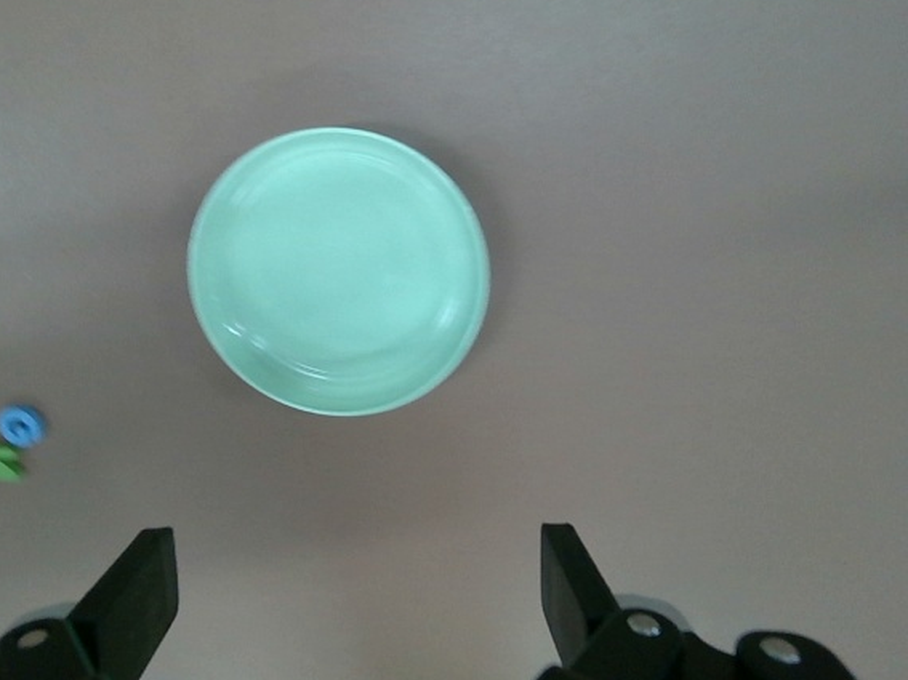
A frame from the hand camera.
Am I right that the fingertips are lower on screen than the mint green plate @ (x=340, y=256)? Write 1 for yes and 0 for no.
1
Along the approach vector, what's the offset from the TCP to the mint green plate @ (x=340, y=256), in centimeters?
27.5
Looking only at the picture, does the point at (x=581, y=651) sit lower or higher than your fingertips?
lower
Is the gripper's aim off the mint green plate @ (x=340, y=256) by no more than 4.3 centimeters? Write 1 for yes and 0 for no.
0
